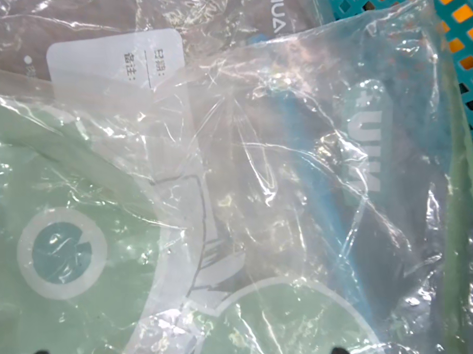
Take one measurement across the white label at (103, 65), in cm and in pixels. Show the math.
True size ≈ 7.2 cm
Edges: (49, 73), (183, 55)
Size in pixels = √((183 - 49)² + (73 - 55)²) = 135 px
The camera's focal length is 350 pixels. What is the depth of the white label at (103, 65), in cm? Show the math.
Distance = focal length · true size / size in pixels = 350 · 7.2 / 135 = 18.7 cm
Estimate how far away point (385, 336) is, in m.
0.20
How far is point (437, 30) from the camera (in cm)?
15.6
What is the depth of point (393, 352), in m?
0.20
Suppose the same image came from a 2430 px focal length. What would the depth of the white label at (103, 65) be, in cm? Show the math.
Distance = focal length · true size / size in pixels = 2430 · 7.2 / 135 = 129.6 cm
